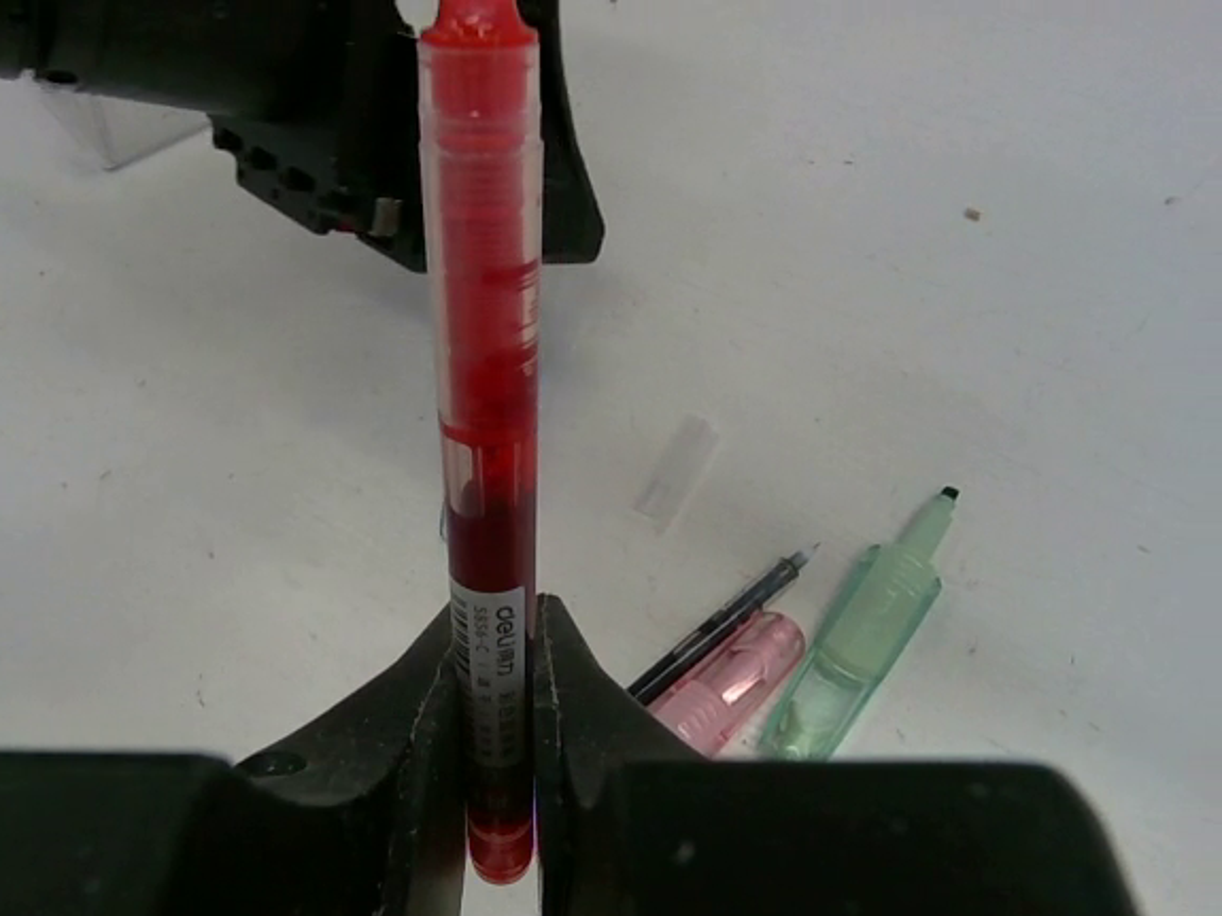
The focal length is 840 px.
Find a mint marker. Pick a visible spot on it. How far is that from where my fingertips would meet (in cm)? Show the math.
Where the fingertips would meet: at (507, 615), depth: about 14.9 cm
Mint marker: at (889, 594), depth: about 27.3 cm
Ahead = object depth - fingertip depth = 27.3 - 14.9 = 12.4 cm
Right of the fingertips: about 12.0 cm
Down from the fingertips: about 0.7 cm
Straight-line distance = sqrt(ahead^2 + right^2 + down^2) = sqrt(12.4^2 + 12.0^2 + 0.7^2) = 17.3 cm
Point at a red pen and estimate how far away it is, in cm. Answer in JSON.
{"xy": [479, 54], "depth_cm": 6.0}
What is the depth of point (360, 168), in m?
0.198
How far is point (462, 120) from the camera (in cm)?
6.2
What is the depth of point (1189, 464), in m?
0.286
